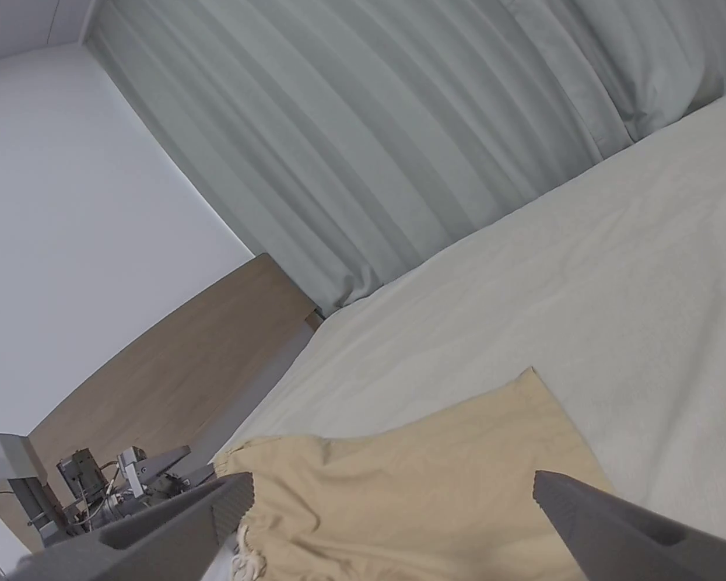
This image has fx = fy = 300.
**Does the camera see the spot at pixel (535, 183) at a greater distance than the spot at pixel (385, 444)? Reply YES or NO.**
YES.

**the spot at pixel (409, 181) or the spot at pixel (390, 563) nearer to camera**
The spot at pixel (390, 563).

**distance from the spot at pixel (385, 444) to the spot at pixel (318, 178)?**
112.0 centimeters.

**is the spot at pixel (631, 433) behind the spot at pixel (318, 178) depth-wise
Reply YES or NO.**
NO.

